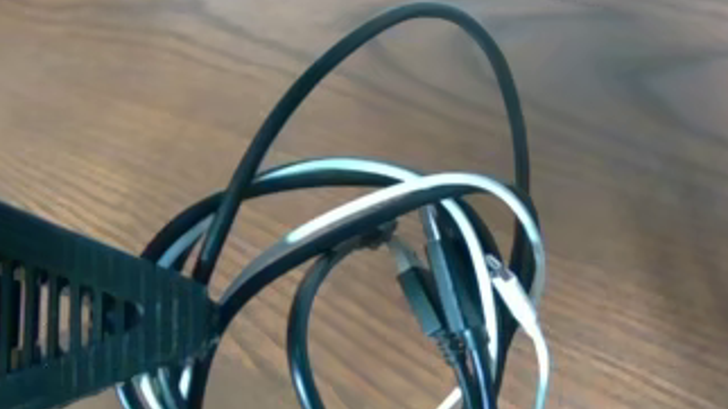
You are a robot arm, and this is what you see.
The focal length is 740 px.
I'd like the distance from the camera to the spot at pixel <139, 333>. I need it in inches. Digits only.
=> 6.1
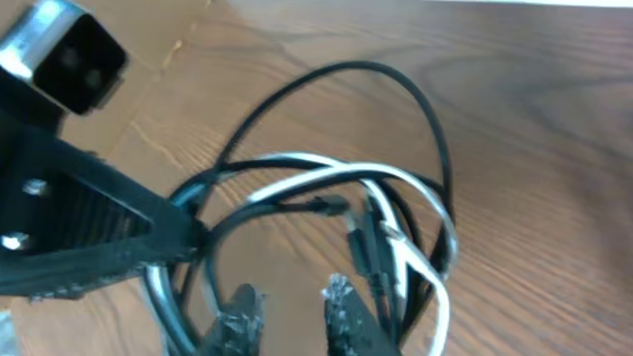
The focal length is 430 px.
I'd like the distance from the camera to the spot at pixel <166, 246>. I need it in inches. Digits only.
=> 6.2
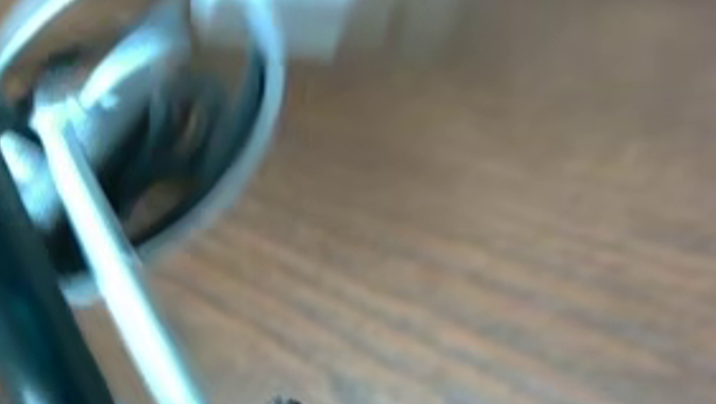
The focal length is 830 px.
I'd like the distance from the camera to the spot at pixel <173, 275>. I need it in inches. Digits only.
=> 13.7
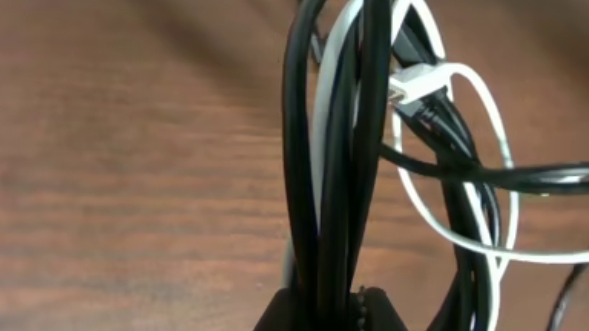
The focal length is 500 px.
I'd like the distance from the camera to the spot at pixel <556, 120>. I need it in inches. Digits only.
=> 15.6
